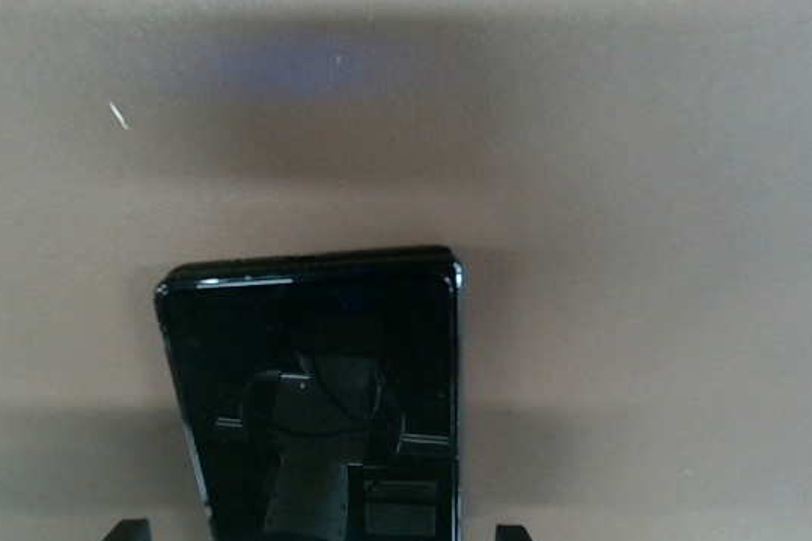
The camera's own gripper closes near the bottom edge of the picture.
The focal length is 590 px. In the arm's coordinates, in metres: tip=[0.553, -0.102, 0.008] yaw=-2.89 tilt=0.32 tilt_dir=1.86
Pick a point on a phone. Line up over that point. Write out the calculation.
Phone: at (326, 466)
Where the gripper would land: (328, 534)
Error right in the picture ≈ 0.000 m
Error up in the picture ≈ 0.024 m
Picture right, in the arm's axes = (cos(yaw), sin(yaw)) = (cos(-2.89), sin(-2.89)) = (-0.969, -0.249)
Picture up, in the arm's axes = (-sin(yaw), cos(yaw)) = (0.249, -0.969)
Move = error right * picture right + error up * picture up = 0.000 * (-0.969, -0.249) + 0.024 * (0.249, -0.969) = (0.006, -0.023) m
Goal = tip + move = (0.553, -0.102) + (0.006, -0.023) = (0.559, -0.125) m
Length of the move = sqrt(0.006^2 + (-0.023)^2) = 0.024 m
Lined up before the move (within 0.02 m)? 0.024 >= 0.02, so no
